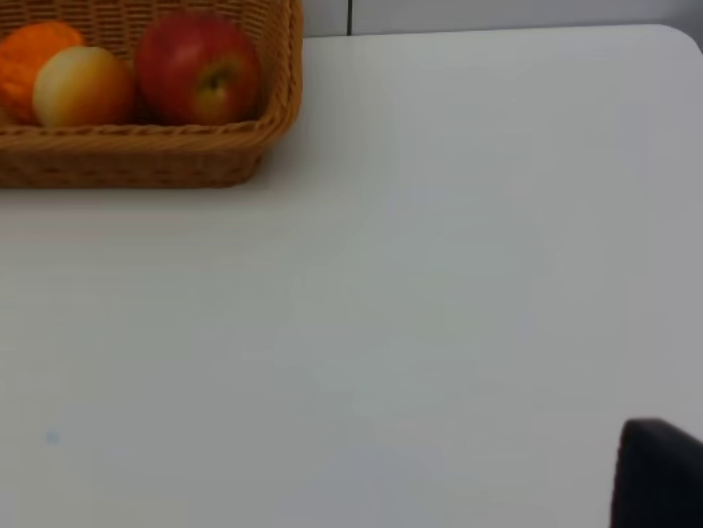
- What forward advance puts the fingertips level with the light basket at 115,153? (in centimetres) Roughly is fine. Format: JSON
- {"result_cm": 39}
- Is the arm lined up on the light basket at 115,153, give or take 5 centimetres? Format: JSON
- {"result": false}
